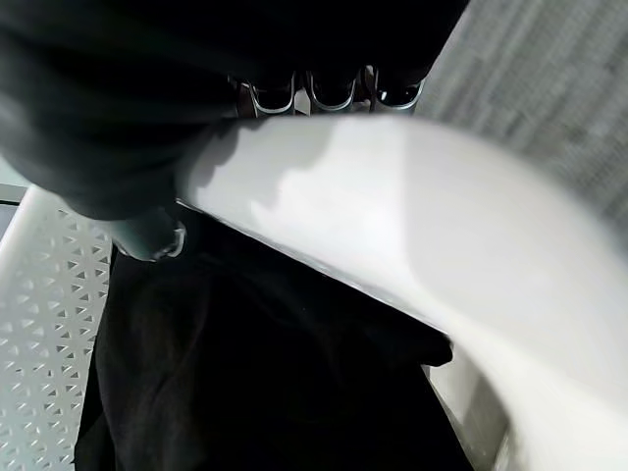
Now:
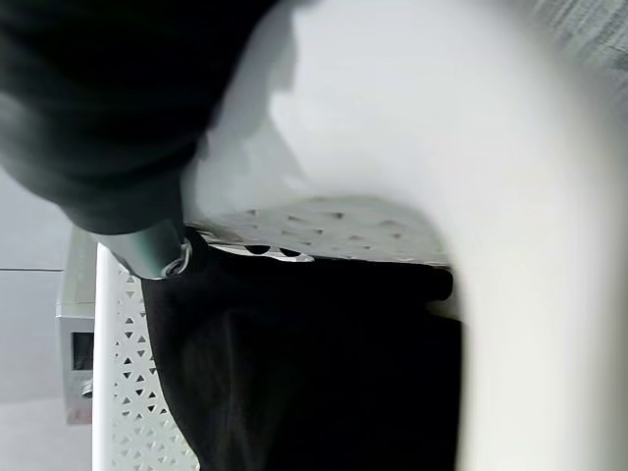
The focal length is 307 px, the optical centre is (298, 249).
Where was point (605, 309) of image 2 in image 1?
out of view
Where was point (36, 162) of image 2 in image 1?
on the gripper
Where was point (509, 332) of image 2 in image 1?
out of view
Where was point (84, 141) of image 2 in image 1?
on the gripper
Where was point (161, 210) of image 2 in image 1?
on the gripper
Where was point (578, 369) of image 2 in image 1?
out of view
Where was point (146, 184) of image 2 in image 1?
on the gripper
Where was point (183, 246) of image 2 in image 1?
on the gripper
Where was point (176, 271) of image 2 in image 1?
on the gripper
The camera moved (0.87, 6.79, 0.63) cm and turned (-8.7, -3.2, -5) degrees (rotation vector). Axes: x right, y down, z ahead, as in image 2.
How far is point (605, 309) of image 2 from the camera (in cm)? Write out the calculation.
Match in image 1: out of view, so can't triangulate
Depth ≈ 5.4 cm
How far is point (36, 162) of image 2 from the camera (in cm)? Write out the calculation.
Match in image 1: it moves with the camera, so can't triangulate
Depth ≈ 5.4 cm
